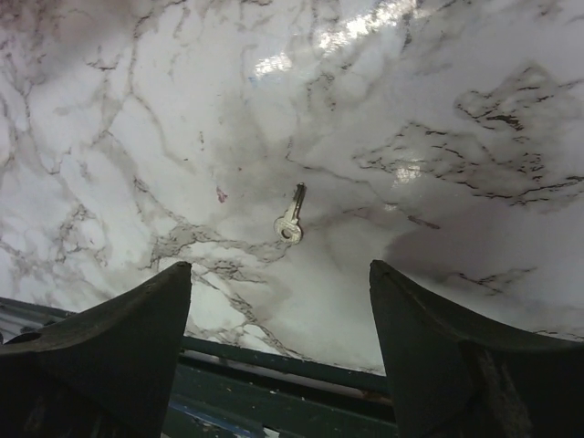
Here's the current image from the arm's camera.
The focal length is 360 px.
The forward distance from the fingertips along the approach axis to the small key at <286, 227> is 0.029 meters.
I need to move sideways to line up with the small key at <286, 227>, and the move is 0.003 meters to the right.
